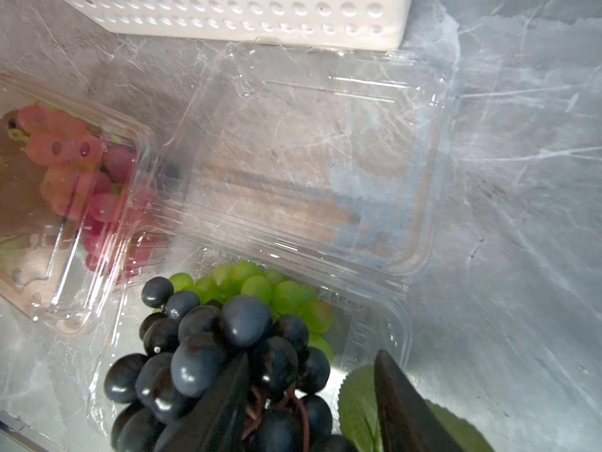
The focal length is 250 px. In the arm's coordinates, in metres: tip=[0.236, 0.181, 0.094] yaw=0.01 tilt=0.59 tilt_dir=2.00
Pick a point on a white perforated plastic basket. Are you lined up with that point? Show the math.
White perforated plastic basket: pixel (358, 24)
Spot straight below the gripper: (345, 307)
Error right in the picture ≈ 0.014 m
Error up in the picture ≈ 0.168 m
Picture right, in the arm's axes = (cos(yaw), sin(yaw)) = (cos(0.01), sin(0.01)) = (1.000, 0.010)
Picture up, in the arm's axes = (-sin(yaw), cos(yaw)) = (-0.010, 1.000)
Move = error right × picture right + error up × picture up = 0.014 × (1.000, 0.010) + 0.168 × (-0.010, 1.000) = (0.012, 0.168) m
New position = tip + move = (0.236, 0.181) + (0.012, 0.168) = (0.248, 0.349) m
Distance to move = √(0.012² + 0.168²) = 0.168 m
Lined up (within 0.02 m)? 0.168 ≥ 0.02, so no
